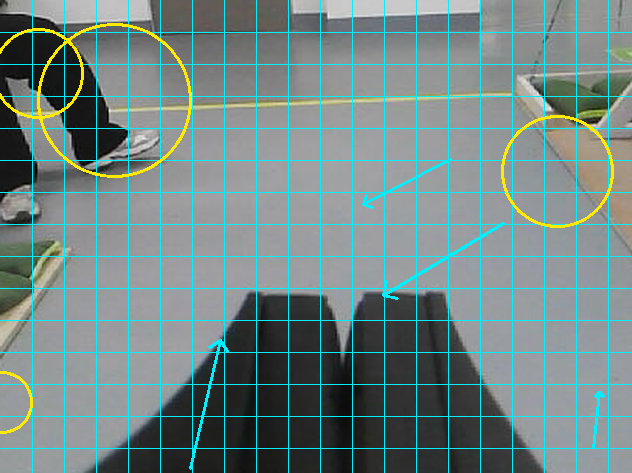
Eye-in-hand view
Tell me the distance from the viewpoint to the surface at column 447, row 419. 0.10 m
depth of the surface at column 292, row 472 0.09 m
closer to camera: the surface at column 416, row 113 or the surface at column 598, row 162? the surface at column 598, row 162
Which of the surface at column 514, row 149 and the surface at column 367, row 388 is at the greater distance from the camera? the surface at column 514, row 149
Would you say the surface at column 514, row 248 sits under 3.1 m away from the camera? yes
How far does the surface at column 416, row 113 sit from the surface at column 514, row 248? 1.22 m
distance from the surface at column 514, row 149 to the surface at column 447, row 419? 2.75 m
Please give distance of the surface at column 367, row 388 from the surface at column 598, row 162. 2.63 m
